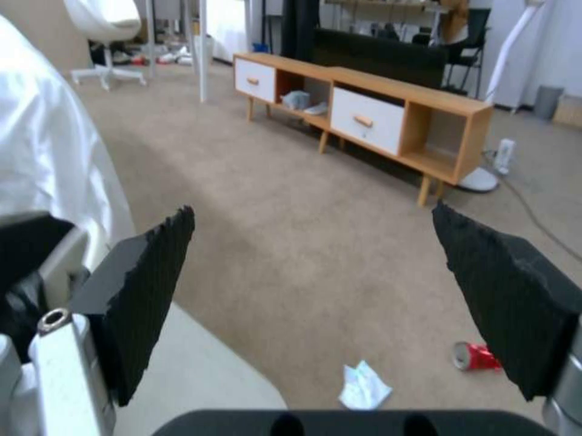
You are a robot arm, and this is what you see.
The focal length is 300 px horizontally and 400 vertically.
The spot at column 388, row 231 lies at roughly 4 ft from the camera.
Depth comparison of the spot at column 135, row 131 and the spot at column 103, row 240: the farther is the spot at column 135, row 131.
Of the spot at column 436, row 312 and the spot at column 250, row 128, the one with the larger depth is the spot at column 250, row 128.
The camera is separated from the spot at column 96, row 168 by 2 ft.
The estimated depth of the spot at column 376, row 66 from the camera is 6 ft.
